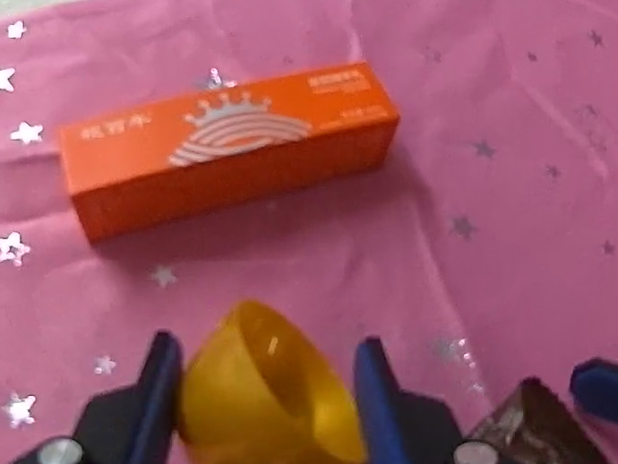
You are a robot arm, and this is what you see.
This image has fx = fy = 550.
In this wrist-camera image, is the yellow plastic cup closer to the camera than the orange box @ (228, 158) or farther from it?
closer

Picture-wise, does getting the orange box @ (228, 158) to the yellow plastic cup require moving it down or up?
down

Quick check: is the orange box @ (228, 158) less than 0.59 inches wide?
no

